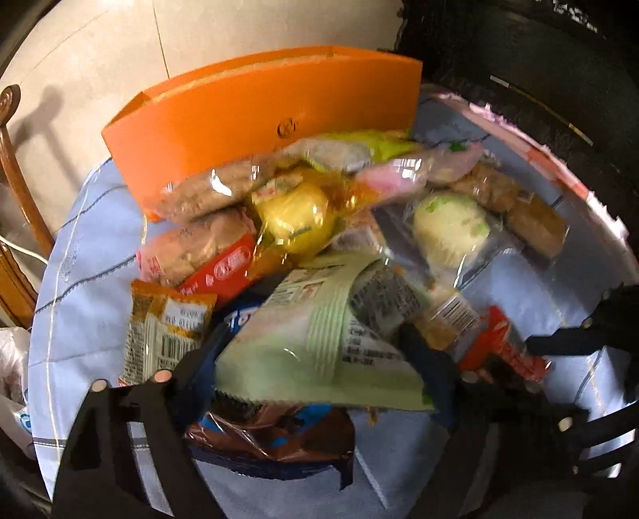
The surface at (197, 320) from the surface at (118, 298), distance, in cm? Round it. Approximately 12cm.
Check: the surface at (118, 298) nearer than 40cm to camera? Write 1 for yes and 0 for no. 1
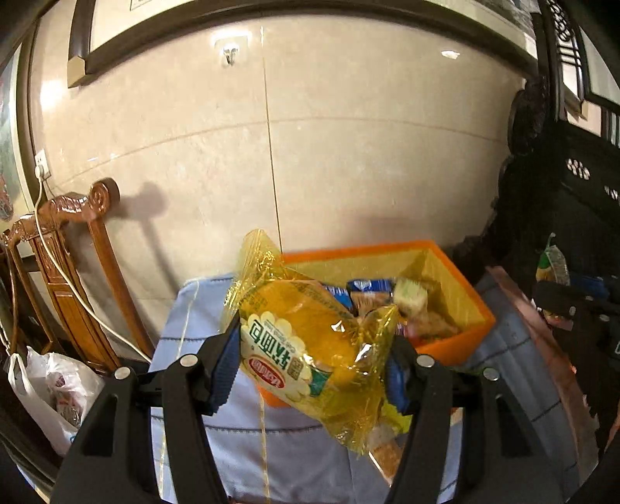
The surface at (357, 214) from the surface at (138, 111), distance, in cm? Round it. Approximately 49cm.
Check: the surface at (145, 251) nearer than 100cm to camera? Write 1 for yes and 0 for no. 1
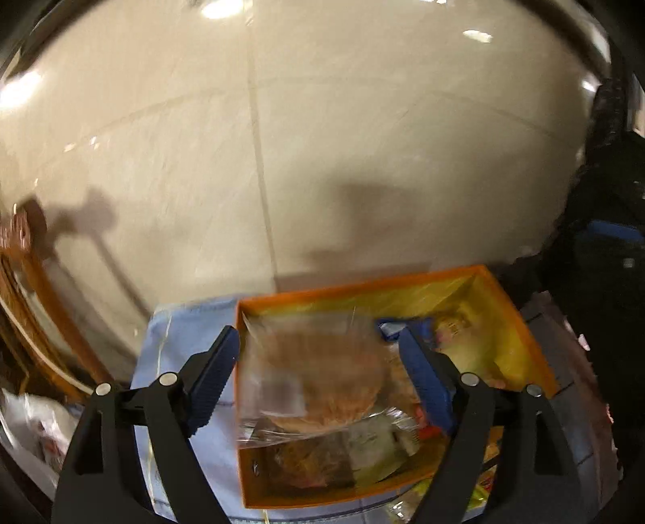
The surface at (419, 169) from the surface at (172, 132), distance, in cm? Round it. Approximately 30cm.
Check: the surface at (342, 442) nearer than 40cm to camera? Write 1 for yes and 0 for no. 1
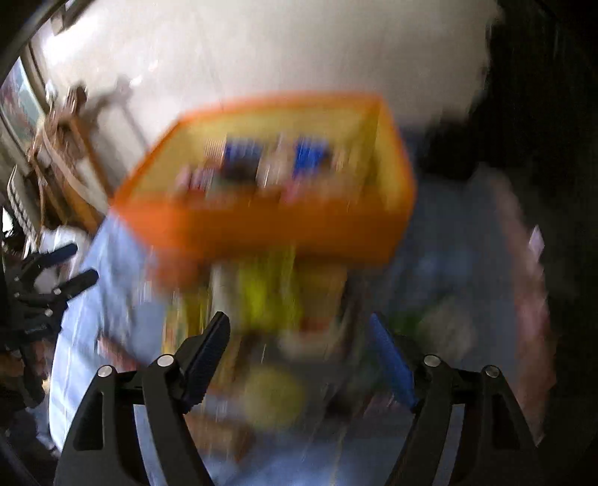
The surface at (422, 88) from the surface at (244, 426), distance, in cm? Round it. Approximately 52cm.
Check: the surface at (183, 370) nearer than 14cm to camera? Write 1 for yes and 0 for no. 1
